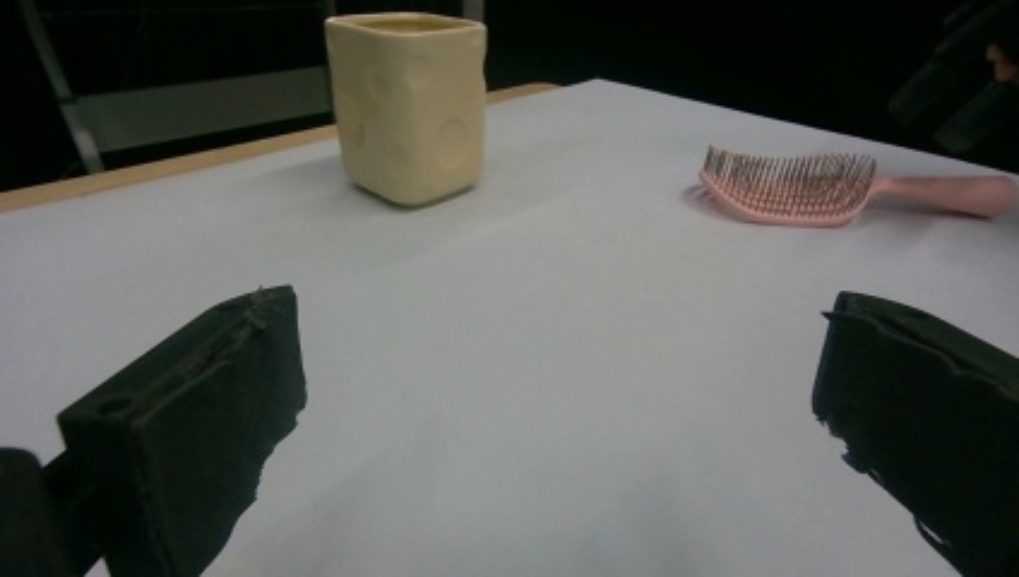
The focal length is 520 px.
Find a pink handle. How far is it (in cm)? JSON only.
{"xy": [974, 195], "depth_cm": 37.8}
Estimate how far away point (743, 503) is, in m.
0.178
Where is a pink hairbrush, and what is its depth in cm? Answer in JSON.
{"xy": [796, 191], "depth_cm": 37.1}
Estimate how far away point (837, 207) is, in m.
0.362
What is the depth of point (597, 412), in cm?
20.9
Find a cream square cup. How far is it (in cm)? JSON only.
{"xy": [404, 54], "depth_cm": 29.5}
